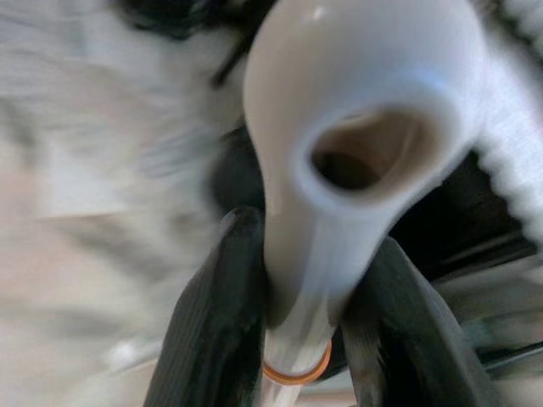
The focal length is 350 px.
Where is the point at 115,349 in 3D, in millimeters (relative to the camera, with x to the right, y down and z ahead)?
(-364, 333, 779)

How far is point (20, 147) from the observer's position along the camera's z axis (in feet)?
2.70

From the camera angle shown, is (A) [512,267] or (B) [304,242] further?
(A) [512,267]

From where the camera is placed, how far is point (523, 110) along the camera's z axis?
76.5 cm

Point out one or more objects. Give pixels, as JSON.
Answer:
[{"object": "small hand brush", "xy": [340, 160]}]

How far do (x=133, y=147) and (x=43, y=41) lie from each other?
387 millimetres

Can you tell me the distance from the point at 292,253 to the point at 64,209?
36.02 inches

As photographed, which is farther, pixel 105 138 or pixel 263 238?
pixel 105 138

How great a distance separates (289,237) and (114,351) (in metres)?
0.87

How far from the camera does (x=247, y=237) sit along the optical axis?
0.230 ft

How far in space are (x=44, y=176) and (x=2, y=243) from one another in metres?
0.17

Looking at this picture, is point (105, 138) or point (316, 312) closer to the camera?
point (316, 312)

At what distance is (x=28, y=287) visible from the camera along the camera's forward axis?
2.525 feet

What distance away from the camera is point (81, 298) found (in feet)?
2.60

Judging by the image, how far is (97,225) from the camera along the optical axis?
843 mm

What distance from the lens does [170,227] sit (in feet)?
3.06

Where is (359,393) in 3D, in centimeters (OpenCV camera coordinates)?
(1.6, 3.6, 6.6)

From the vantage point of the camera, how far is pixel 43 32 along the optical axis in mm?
977
